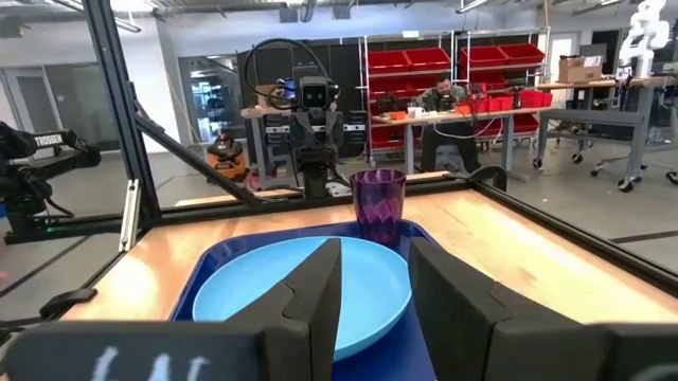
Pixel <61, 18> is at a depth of 4.26 m.
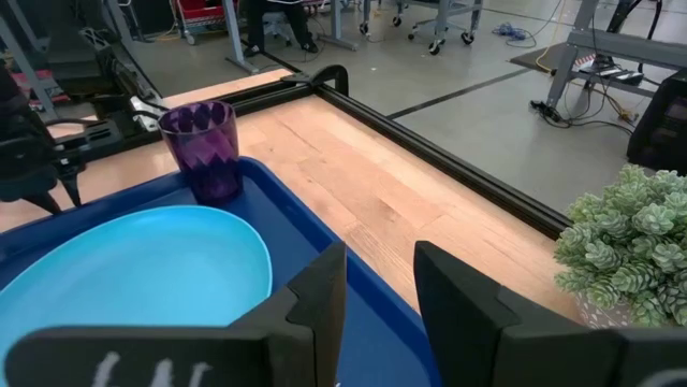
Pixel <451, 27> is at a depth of 4.03 m.
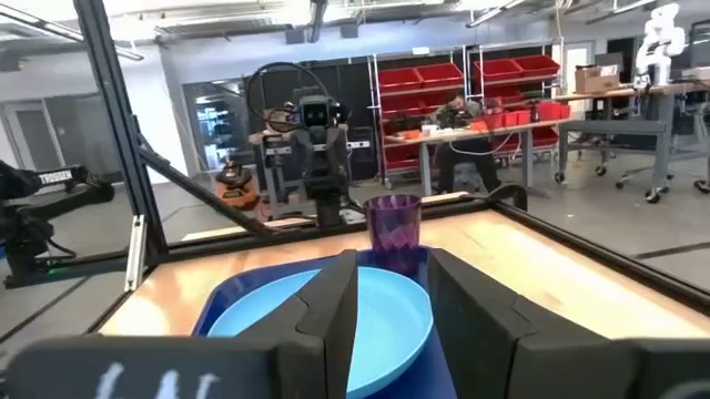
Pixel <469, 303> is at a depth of 0.07 m.
